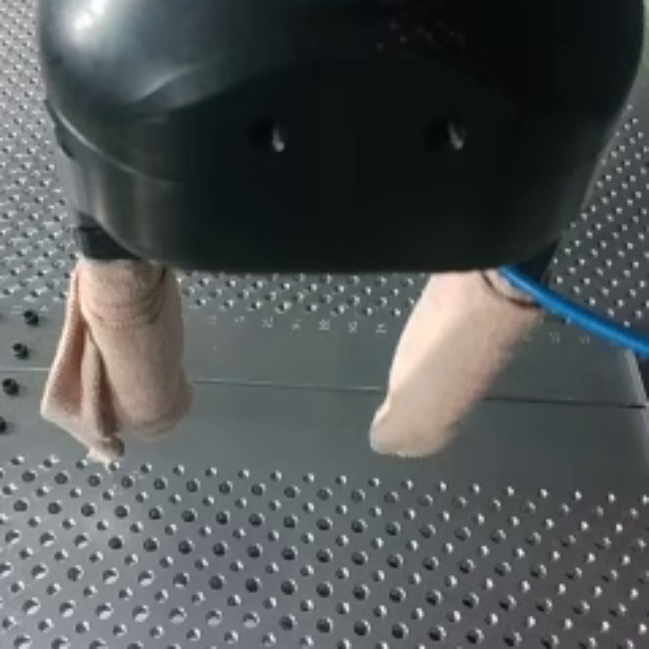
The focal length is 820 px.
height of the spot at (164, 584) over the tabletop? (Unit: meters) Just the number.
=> 0.000
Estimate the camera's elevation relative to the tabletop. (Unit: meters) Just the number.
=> 0.439
